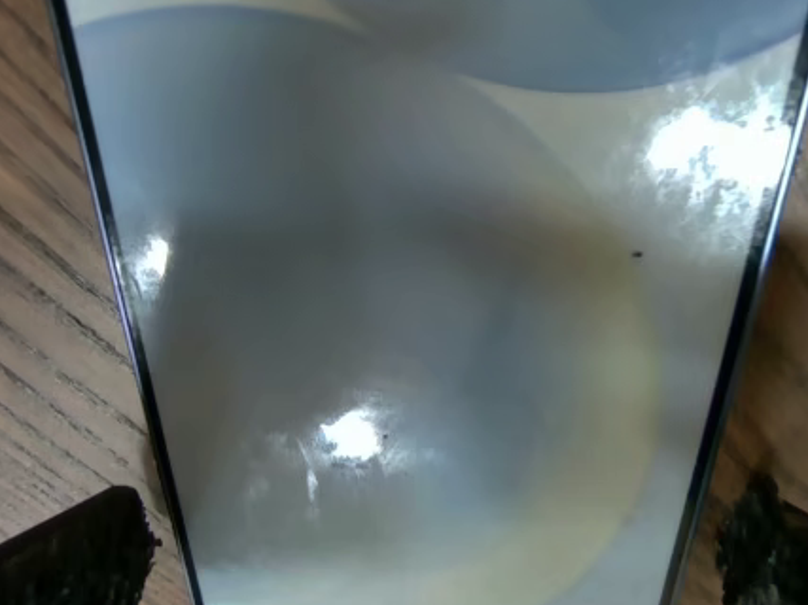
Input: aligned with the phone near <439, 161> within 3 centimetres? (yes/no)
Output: No.
